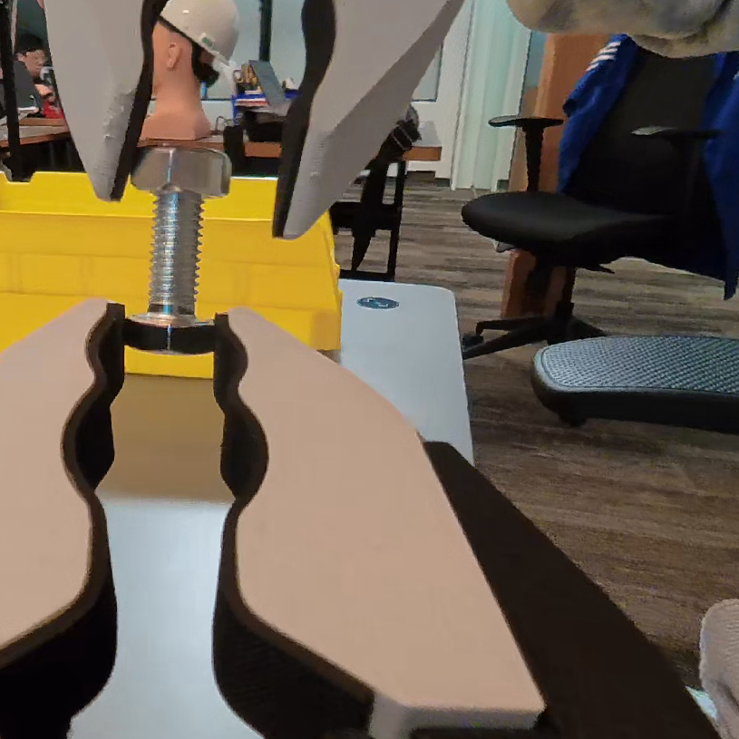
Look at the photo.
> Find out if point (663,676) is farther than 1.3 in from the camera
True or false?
true
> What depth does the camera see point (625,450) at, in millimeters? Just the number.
2197
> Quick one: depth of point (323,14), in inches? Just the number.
5.1
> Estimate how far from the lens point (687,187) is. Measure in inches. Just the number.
88.9
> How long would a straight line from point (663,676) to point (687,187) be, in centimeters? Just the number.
237.1
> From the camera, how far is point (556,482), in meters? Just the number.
1.980
